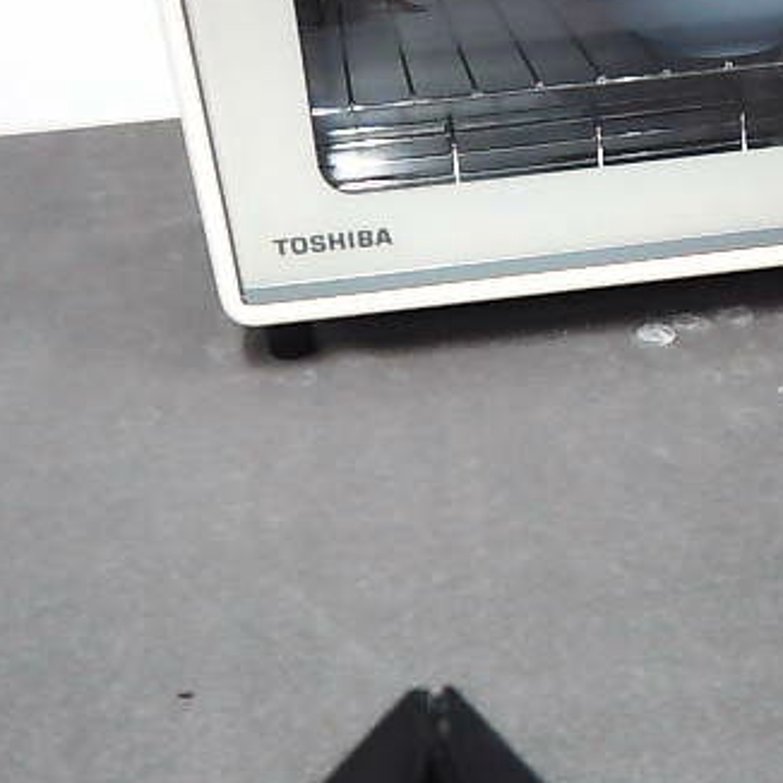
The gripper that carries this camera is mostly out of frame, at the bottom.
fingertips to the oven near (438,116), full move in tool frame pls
Right by 0.1 centimeters, up by 6.4 centimeters and forward by 28.6 centimeters.
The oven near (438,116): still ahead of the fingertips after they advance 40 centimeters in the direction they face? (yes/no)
No.
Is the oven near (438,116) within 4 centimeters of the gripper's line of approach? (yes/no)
No.
